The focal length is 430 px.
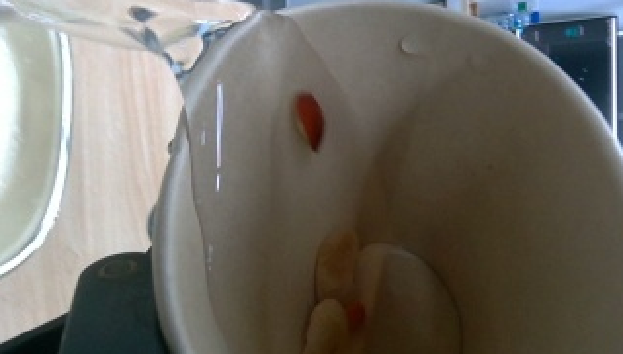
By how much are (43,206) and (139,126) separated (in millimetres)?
209

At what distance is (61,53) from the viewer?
19.7cm

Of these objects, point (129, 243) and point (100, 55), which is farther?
point (129, 243)

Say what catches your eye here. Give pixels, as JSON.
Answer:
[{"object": "paper cup", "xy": [407, 210]}]

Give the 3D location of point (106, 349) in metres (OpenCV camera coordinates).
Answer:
(-0.028, 0.023, 0.059)

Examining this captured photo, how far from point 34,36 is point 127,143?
19.1 centimetres

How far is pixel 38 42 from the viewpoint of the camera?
0.195 m

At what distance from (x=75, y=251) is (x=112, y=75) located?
0.481 ft

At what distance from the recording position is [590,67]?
1.474m

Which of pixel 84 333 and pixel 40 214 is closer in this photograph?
pixel 84 333

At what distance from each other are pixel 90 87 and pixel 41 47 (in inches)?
6.34

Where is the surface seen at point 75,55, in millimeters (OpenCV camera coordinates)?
(-183, -95, 334)

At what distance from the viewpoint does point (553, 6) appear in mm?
1339

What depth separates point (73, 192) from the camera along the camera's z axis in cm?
33.7

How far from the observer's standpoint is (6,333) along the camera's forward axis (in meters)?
0.300

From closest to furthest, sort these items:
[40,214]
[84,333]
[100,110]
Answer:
[84,333], [40,214], [100,110]

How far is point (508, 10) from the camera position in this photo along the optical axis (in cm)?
134.3

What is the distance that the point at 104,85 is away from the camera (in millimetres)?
357
